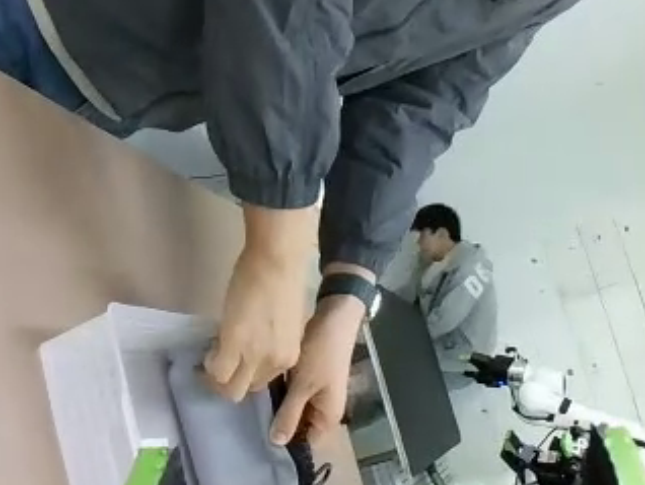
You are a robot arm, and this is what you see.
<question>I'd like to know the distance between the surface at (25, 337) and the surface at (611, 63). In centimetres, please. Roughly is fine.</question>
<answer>374</answer>
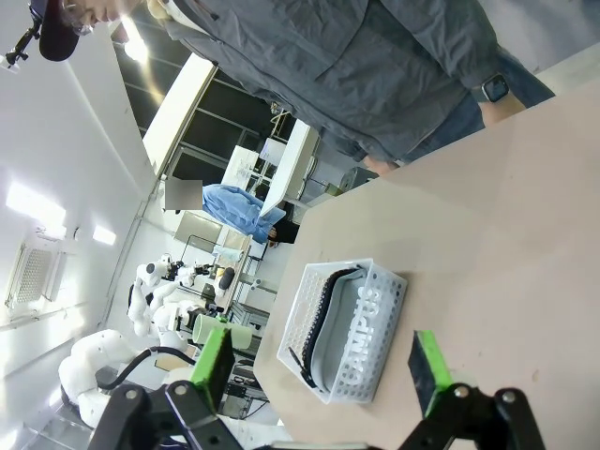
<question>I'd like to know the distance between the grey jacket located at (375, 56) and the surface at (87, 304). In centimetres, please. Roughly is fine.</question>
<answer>548</answer>
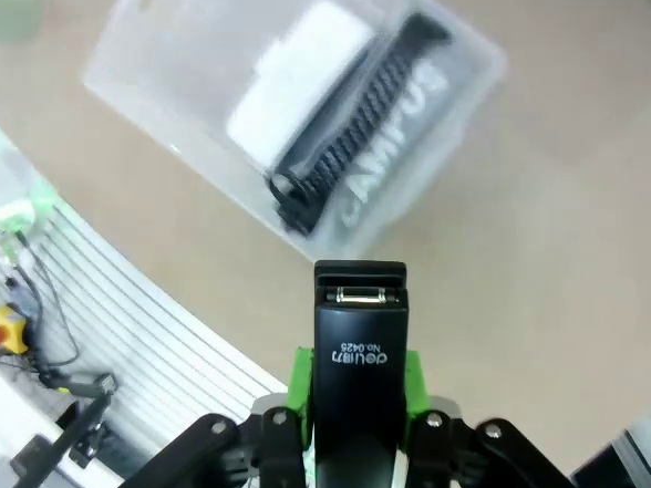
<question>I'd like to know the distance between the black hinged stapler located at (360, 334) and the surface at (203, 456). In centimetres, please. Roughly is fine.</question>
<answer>5</answer>
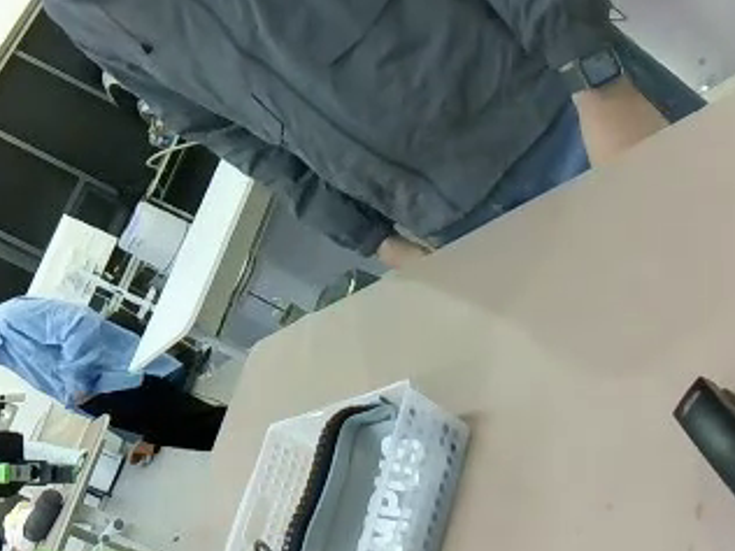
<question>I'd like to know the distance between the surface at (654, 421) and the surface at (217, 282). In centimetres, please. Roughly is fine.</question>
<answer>234</answer>
